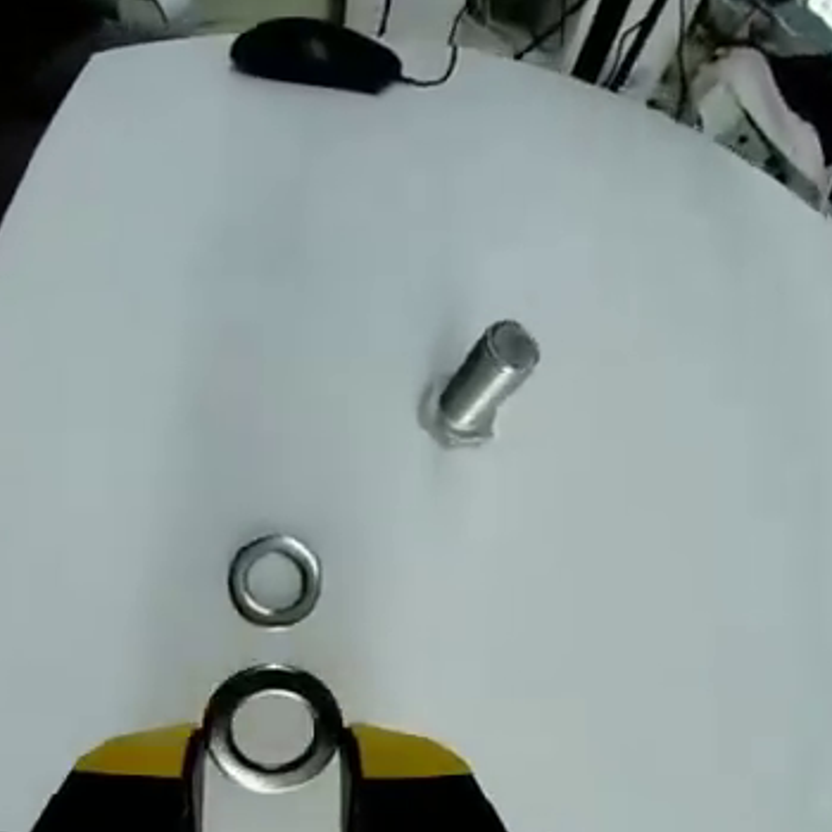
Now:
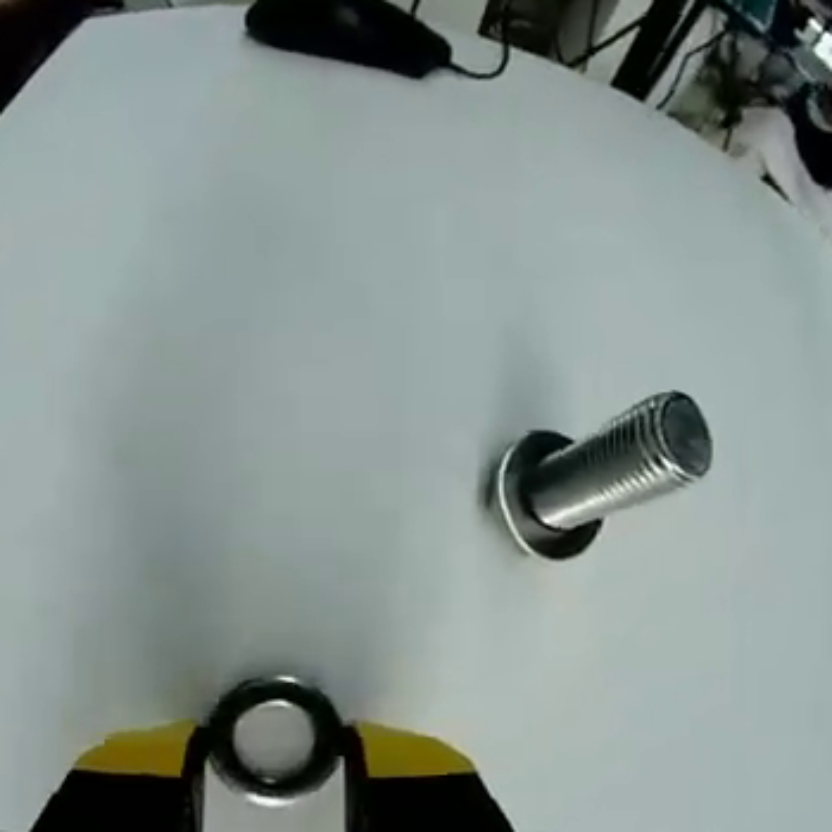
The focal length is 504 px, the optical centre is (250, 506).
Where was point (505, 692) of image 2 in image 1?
[443, 553]
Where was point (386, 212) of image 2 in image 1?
[344, 213]
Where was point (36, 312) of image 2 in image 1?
[93, 306]
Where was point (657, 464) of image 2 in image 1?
[501, 369]
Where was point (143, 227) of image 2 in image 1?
[166, 239]
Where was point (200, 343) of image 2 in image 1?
[213, 321]
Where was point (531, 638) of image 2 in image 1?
[461, 512]
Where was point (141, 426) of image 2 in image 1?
[175, 379]
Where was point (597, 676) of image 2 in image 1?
[523, 546]
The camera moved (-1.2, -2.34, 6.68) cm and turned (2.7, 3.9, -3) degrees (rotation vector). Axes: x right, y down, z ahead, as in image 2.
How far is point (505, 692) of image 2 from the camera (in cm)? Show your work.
In image 1: (443, 553)
Lens distortion: too large to triangulate
Depth by eye ~ 12.7 cm
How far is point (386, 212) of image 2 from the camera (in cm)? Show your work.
In image 1: (344, 213)
Lens distortion: too large to triangulate
Depth by eye ~ 16.0 cm
